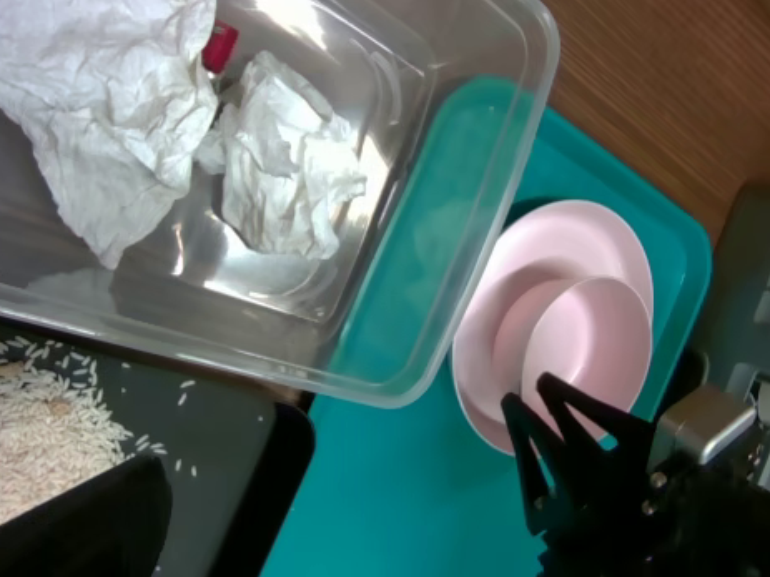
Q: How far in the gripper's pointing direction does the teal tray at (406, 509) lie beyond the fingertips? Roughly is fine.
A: 20 centimetres
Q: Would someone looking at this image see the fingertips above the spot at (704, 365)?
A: Nope
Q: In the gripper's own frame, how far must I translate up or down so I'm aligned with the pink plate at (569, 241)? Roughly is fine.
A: Down: 7 centimetres
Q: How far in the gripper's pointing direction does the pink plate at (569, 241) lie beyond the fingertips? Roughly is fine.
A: 30 centimetres
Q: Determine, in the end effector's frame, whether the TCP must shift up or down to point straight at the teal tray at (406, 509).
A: Down
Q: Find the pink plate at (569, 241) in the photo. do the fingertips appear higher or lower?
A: Lower
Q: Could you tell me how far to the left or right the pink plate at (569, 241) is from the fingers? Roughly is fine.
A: Right: 10 centimetres
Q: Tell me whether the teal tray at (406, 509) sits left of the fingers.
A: Yep
